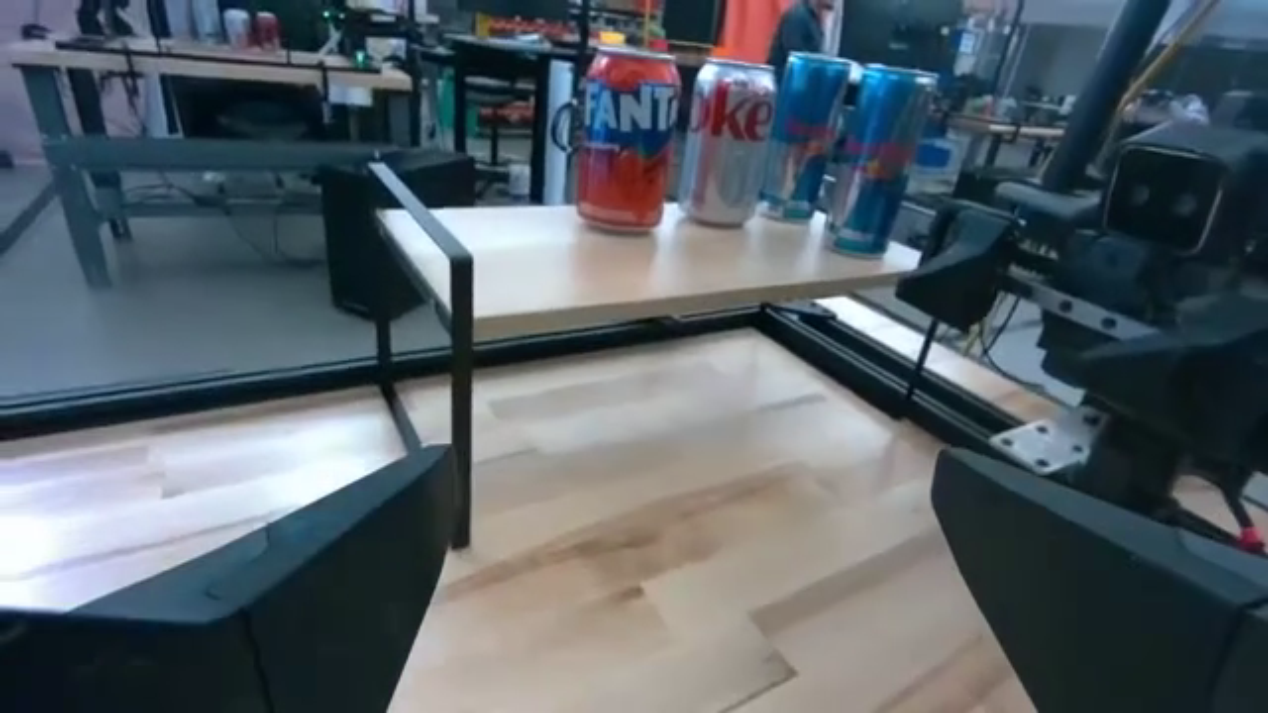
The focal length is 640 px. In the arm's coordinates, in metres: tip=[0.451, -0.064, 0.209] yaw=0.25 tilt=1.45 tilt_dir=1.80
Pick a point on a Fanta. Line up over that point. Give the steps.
Fanta: pixel (629, 139)
Where the gripper would land: below the picture
Gap right in the picture: about -0.020 m
Gap up in the picture: about 0.380 m
Picture right, in the arm's axes = (cos(yaw), sin(yaw)) = (cos(0.25), sin(0.25)) = (0.969, 0.247)
Picture up, in the arm's axes = (-sin(yaw), cos(yaw)) = (-0.247, 0.969)
Move = gap right * picture right + gap up * picture up = -0.020 * (0.969, 0.247) + 0.380 * (-0.247, 0.969) = (-0.113, 0.363) m
Goal = tip + move = (0.451, -0.064) + (-0.113, 0.363) = (0.338, 0.299) m
Distance to move = sqrt((-0.113)^2 + 0.363^2) = 0.380 m
Already lined up (within 0.02 m)? 0.380 >= 0.02, so no
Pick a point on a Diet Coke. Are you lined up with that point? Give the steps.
Diet Coke: pixel (724, 143)
Where the gripper would land: below the picture
Gap right in the picture: about 0.054 m
Gap up in the picture: about 0.434 m
Picture right, in the arm's axes = (cos(yaw), sin(yaw)) = (cos(0.25), sin(0.25)) = (0.969, 0.247)
Picture up, in the arm's axes = (-sin(yaw), cos(yaw)) = (-0.247, 0.969)
Move = gap right * picture right + gap up * picture up = 0.054 * (0.969, 0.247) + 0.434 * (-0.247, 0.969) = (-0.055, 0.434) m
Goal = tip + move = (0.451, -0.064) + (-0.055, 0.434) = (0.396, 0.370) m
Distance to move = sqrt((-0.055)^2 + 0.434^2) = 0.437 m
Lined up (within 0.02 m)? 0.437 >= 0.02, so no
